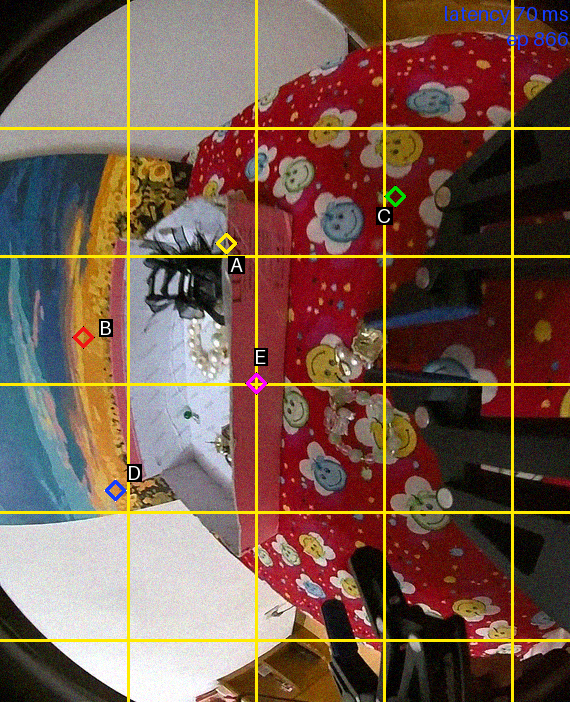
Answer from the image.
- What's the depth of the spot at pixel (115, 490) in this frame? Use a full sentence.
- Seen from the camera, the spot at pixel (115, 490) lies at a depth of 281 millimeters.
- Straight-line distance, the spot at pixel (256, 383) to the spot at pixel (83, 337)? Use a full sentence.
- The straight-line distance between the spot at pixel (256, 383) and the spot at pixel (83, 337) is 244 millimeters.
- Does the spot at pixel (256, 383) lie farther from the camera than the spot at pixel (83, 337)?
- No
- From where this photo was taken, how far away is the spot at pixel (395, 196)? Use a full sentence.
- In camera coordinates, the spot at pixel (395, 196) has a depth of 122 millimeters.
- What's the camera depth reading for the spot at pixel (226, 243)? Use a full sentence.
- The camera's distance to the spot at pixel (226, 243) comes out to 133 millimeters.
